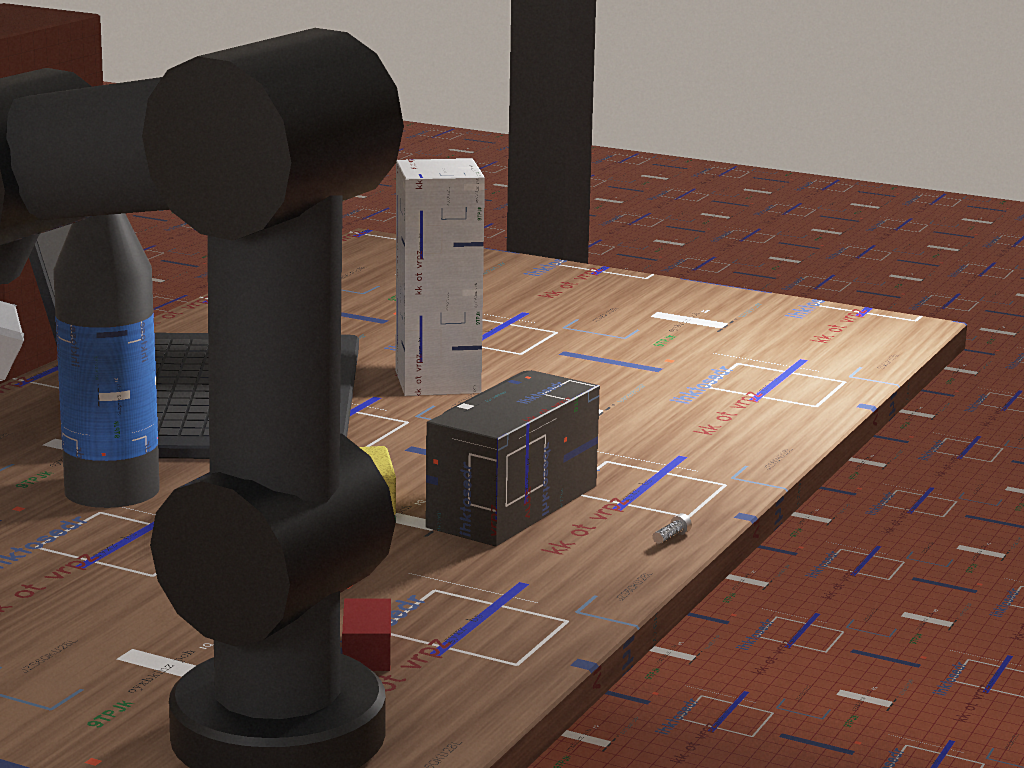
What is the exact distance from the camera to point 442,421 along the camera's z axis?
1701mm

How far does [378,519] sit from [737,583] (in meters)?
2.306

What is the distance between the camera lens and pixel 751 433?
194.6cm

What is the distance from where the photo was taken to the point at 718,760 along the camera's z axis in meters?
3.047

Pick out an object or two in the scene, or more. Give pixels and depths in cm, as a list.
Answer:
- box [439,276]: 198.9 cm
- bottle [106,364]: 171.9 cm

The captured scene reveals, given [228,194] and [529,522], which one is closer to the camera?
[228,194]

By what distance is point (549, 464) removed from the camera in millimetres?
1744

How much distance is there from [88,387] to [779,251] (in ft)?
12.930

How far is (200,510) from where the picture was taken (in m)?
1.305

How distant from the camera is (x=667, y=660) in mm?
3338

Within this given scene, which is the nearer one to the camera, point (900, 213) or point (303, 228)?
point (303, 228)

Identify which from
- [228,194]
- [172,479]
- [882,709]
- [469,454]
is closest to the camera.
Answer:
[228,194]

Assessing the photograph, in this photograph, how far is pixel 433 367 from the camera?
6.615 ft

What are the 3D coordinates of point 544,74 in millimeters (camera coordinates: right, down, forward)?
(44, -423, 3026)

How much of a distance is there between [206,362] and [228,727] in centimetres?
76.4

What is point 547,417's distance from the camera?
172.7 centimetres

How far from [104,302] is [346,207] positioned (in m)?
4.172

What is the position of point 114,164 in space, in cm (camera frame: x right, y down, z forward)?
(-23.4, -12.9, 130.4)
